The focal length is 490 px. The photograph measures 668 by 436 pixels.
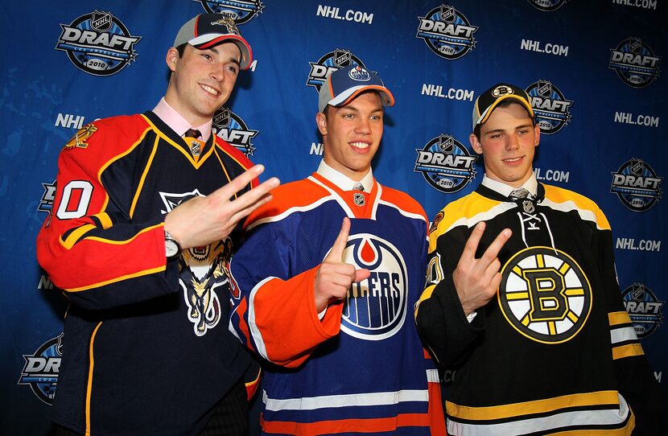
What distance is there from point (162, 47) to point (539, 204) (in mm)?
1752

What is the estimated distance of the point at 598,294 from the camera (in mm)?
1773

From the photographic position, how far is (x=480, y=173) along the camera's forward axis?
2.56 meters

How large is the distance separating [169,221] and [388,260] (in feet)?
2.60

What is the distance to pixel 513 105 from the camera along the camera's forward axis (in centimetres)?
194

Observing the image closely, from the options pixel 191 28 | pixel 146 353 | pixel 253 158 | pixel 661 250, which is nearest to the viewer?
pixel 146 353

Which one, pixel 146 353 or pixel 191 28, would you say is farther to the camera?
pixel 191 28

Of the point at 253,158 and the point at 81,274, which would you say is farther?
the point at 253,158

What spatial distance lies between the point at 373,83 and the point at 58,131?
134 cm

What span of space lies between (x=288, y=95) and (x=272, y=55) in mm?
204

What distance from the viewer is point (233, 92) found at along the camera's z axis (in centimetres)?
226

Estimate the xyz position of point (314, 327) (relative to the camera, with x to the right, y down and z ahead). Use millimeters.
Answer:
(-54, 302, 1338)

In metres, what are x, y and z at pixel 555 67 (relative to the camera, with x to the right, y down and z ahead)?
(1.22, -0.83, 2.68)

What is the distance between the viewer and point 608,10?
109 inches

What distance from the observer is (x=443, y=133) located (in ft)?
8.24

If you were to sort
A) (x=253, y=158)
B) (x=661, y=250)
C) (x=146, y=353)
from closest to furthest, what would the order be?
(x=146, y=353)
(x=253, y=158)
(x=661, y=250)

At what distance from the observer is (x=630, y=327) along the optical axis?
1808 millimetres

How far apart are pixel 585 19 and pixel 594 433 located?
2210 millimetres

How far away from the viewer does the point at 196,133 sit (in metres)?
1.72

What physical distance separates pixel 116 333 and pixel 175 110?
2.52ft

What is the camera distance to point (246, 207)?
1.23 meters

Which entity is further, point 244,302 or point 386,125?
point 386,125

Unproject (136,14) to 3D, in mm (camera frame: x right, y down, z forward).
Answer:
(-878, -903, 2160)
